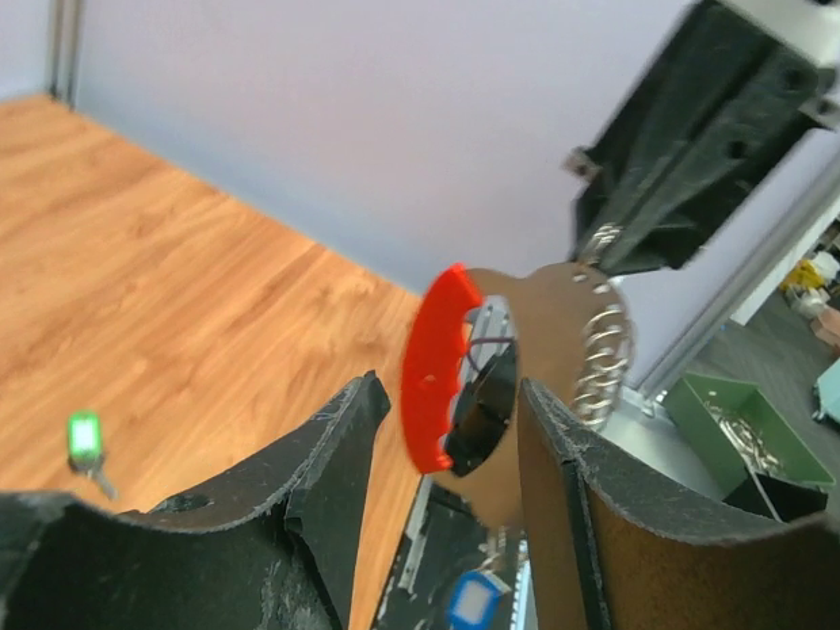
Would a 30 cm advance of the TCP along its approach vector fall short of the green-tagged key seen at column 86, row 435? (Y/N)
N
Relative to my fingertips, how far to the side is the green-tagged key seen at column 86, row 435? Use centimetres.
For the green-tagged key seen at column 86, row 435: 29.6 cm to the left.
